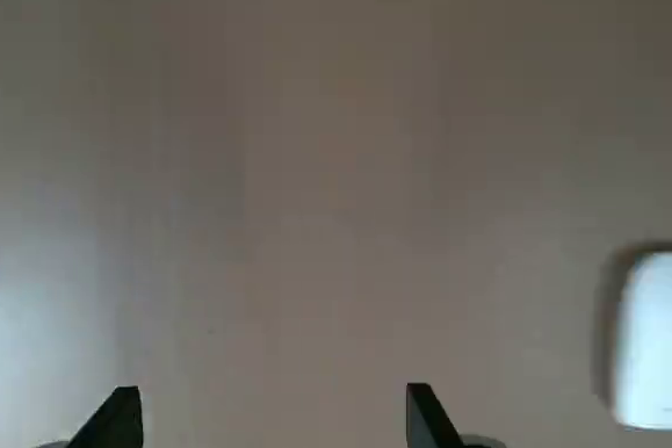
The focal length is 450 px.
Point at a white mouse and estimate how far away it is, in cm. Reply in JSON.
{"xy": [643, 338], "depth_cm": 25.4}
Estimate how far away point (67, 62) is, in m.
0.257
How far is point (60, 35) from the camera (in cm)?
25.4
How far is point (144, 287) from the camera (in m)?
0.281
